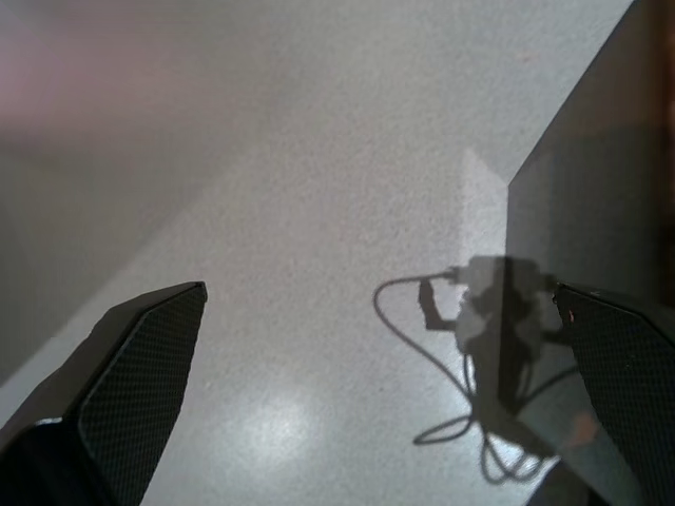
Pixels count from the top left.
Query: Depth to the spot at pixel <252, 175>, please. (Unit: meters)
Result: 0.700 meters.
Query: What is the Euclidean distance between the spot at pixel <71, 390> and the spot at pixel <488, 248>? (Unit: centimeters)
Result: 53.8 centimeters
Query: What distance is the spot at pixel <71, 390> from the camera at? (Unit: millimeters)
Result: The depth is 65 millimeters.
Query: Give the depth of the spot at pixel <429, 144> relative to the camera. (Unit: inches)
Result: About 23.3 inches.
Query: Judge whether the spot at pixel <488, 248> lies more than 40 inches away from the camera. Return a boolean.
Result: false
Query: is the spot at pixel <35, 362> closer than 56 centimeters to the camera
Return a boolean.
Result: false
